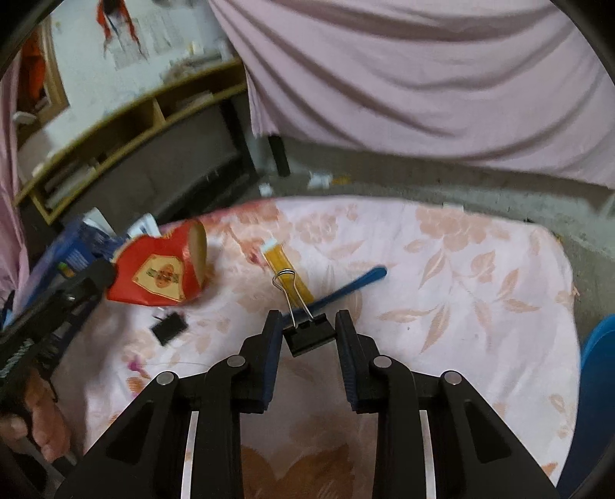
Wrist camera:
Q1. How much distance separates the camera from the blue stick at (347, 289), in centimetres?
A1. Approximately 15 cm.

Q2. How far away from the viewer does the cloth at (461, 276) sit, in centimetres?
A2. It's 13 cm away.

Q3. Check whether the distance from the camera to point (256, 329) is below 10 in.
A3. Yes.

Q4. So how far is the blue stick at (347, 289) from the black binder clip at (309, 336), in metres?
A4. Around 0.05 m.

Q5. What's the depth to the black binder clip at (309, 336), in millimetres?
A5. It's about 109 mm away.

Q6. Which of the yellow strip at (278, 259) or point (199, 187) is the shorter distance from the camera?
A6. The closer one is the yellow strip at (278, 259).

